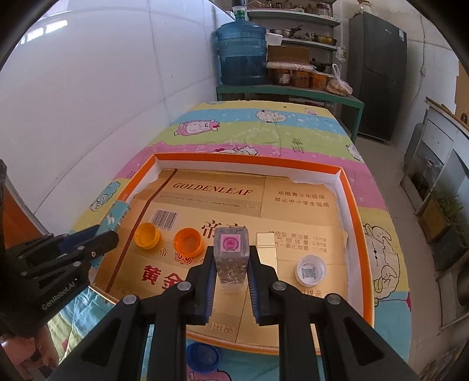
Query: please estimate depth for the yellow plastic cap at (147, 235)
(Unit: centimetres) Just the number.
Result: 18.8
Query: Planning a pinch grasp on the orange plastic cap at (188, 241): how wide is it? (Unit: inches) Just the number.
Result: 1.2
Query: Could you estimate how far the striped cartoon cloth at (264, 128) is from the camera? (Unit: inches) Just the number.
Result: 15.4
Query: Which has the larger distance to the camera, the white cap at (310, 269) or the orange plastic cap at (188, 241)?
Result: orange plastic cap
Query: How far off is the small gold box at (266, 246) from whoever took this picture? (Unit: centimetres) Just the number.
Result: 16.2
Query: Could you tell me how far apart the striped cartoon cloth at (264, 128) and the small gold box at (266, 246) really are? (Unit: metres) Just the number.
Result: 0.319
